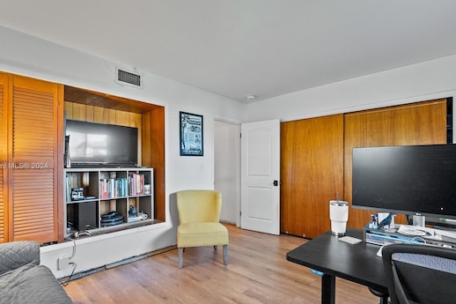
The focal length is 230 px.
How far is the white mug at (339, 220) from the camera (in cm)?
154.0
